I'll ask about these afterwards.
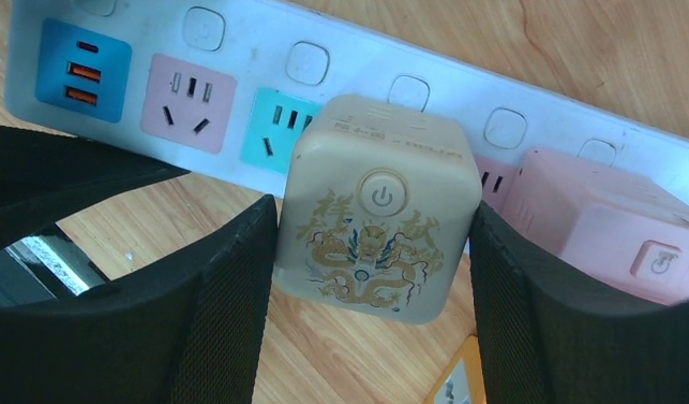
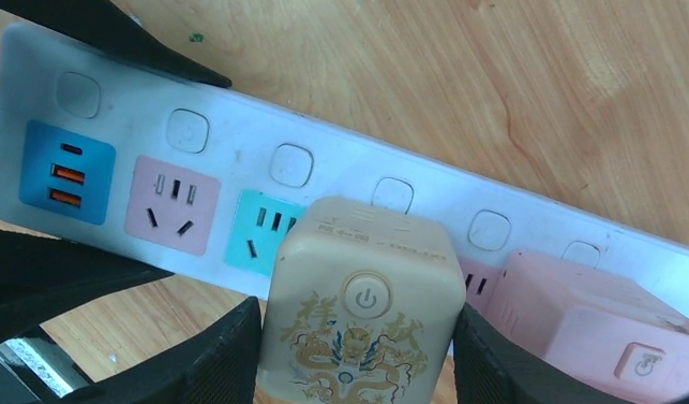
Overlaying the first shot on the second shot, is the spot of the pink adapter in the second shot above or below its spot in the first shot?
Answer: below
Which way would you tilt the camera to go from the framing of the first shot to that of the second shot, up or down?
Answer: up
